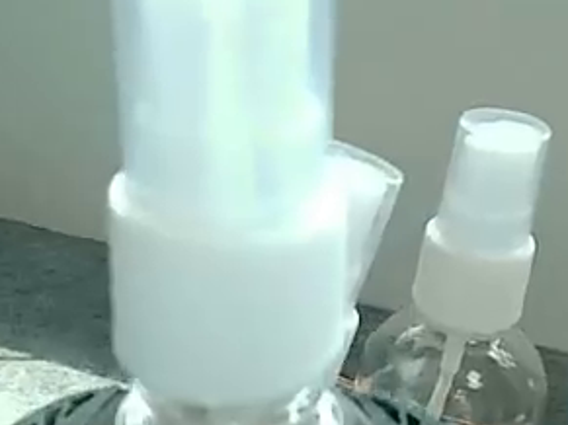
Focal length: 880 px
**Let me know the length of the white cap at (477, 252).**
Around 0.044 m

